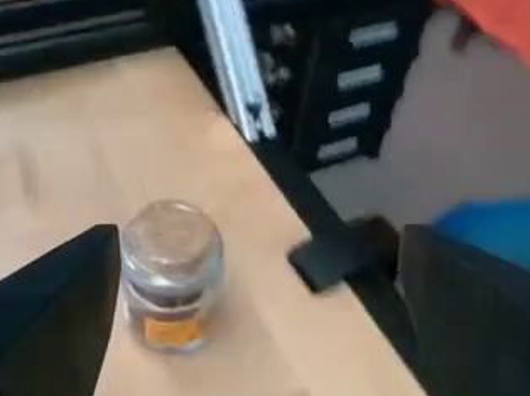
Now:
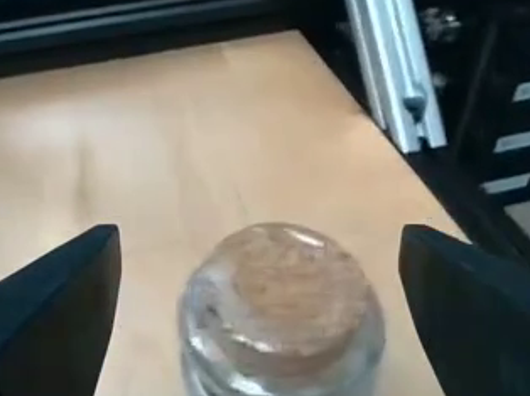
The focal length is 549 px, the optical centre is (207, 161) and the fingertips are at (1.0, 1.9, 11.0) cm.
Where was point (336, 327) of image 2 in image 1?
[198, 248]
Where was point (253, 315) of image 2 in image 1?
[157, 247]
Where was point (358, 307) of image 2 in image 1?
[208, 238]
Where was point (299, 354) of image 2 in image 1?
[182, 263]
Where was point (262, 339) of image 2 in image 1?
[163, 258]
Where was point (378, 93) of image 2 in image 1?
[231, 100]
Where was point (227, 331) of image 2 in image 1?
[146, 256]
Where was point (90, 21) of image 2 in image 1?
[14, 45]
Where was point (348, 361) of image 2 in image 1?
[206, 263]
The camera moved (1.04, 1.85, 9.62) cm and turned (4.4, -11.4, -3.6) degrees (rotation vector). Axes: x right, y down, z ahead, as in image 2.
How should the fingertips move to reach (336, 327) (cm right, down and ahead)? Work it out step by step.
Same point in image 1: (198, 248)
Lens distortion: small
With the camera's turn undone = (198, 248) rotated by (-4.4, 11.4, 3.6) degrees = (302, 296)
Shift in x = 302 - 336 = -34 px
Pixels from centre = 302 - 207 = 95 px
Depth = (focal length · move right - pixels from centre · move ahead) / shift = (549 · 1.04 - 95 · 9.62) / (-34) = (570.96 - 913.9) / (-34) = -342.94 / (-34) = 10.1 cm
Right of the camera = (x - centre x) · depth / focal length = (336 - 207) · 10.1 / 549 = 2.4 cm
Down from the camera = (y - centre y) · depth / focal length = (327 - 161) · 10.1 / 549 = 3.1 cm
Offset = (right, down, depth) - fingertips = (2.4, 3.1, 10.1) - (1.0, 1.9, 11.0) = (1.4, 1.2, -0.9) cm
Would closing now pinch that exact spot? yes
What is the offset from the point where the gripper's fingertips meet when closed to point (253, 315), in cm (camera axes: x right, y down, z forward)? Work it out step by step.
Same point in image 1: (157, 247)
Lens distortion: small
With the camera's turn undone = (157, 247) rotated by (-4.4, 11.4, 3.6) degrees = (260, 291)
Shift in y = 291 - 315 = -24 px
Pixels from centre = 291 - 161 = 130 px
Depth = (focal length · move down - pixels from centre · move ahead) / shift = (549 · 1.85 - 130 · 9.62) / (-24) = (1015.65 - 1250.6) / (-24) = -234.95 / (-24) = 9.8 cm
Right of the camera = (x - centre x) · depth / focal length = (253 - 207) · 9.8 / 549 = 0.8 cm
Down from the camera = (y - centre y) · depth / focal length = (315 - 161) · 9.8 / 549 = 2.7 cm
Offset = (right, down, depth) - fingertips = (0.8, 2.7, 9.8) - (1.0, 1.9, 11.0) = (-0.2, 0.8, -1.2) cm
Would closing now pinch that exact spot? yes
